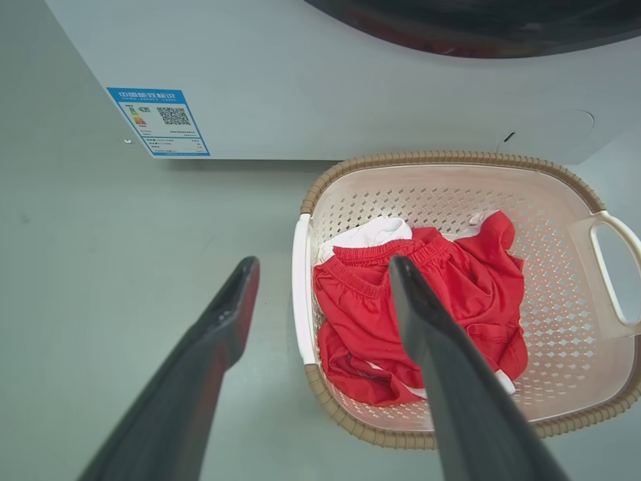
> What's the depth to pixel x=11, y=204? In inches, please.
Roughly 16.1 inches.
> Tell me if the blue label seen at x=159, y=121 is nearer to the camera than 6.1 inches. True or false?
False.
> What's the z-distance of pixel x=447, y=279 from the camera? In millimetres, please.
Roughly 356 millimetres.
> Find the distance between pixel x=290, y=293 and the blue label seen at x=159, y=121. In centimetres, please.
Estimated: 24.4 centimetres.
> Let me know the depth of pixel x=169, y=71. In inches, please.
11.7 inches or so.
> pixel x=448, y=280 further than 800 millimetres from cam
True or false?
False.
